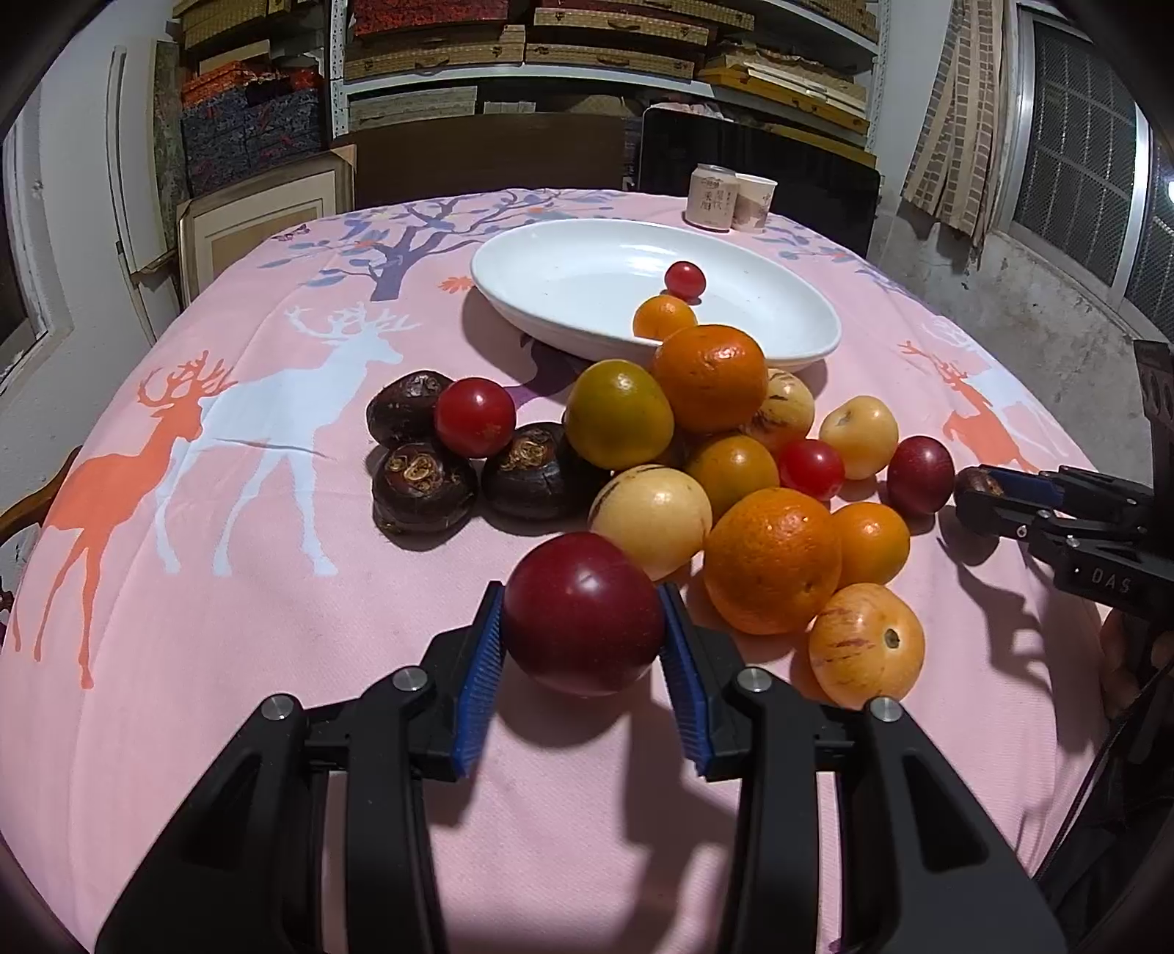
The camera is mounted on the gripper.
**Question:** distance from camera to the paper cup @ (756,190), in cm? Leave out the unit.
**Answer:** 49.1

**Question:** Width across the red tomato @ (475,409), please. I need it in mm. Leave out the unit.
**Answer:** 29

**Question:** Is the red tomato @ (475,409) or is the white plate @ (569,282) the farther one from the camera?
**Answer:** white plate

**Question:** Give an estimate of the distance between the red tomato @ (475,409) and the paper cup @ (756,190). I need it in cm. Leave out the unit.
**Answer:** 57.9

